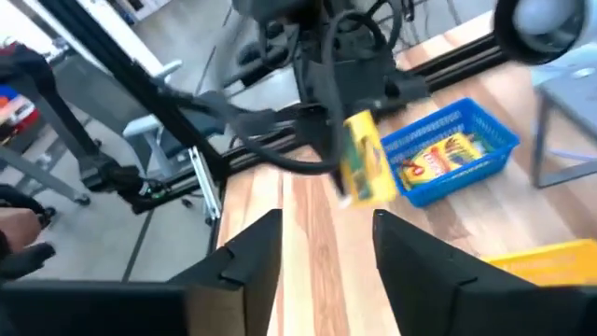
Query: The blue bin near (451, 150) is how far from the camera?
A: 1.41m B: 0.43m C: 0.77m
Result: B
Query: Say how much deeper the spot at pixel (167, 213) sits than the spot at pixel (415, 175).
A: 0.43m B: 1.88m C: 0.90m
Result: B
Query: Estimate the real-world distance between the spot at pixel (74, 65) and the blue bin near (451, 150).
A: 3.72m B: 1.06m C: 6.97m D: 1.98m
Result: D
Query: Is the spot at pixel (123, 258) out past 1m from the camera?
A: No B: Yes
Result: B
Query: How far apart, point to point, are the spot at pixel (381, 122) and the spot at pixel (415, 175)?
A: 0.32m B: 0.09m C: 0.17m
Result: C
